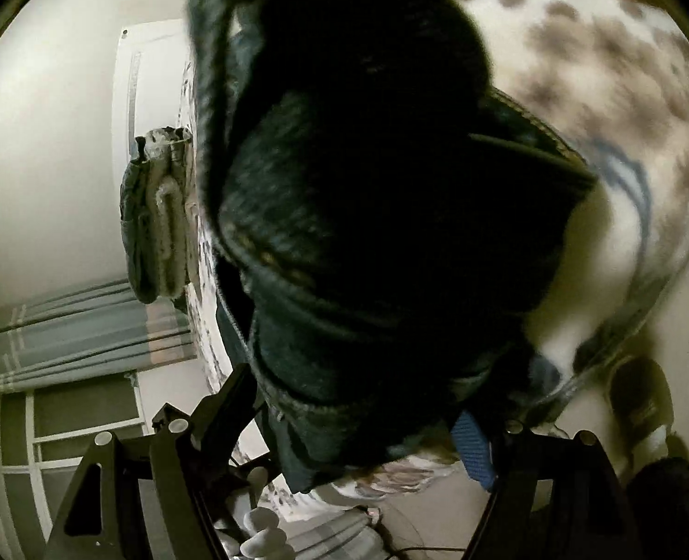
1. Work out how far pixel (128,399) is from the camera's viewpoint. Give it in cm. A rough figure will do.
168
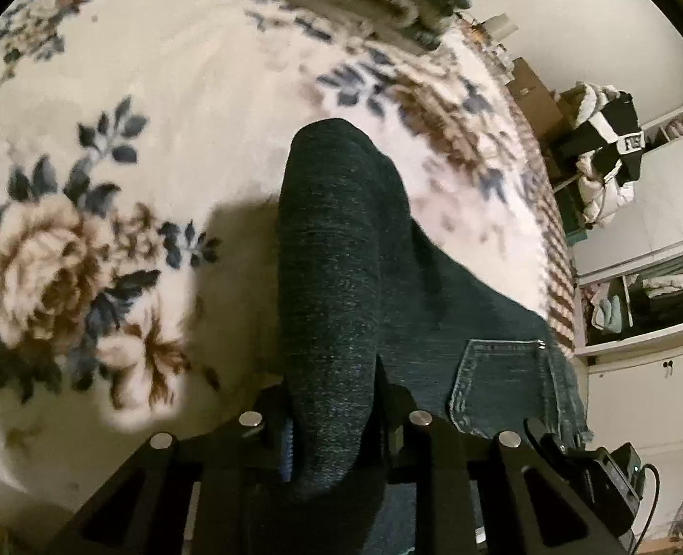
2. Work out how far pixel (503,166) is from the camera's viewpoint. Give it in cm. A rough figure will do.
36
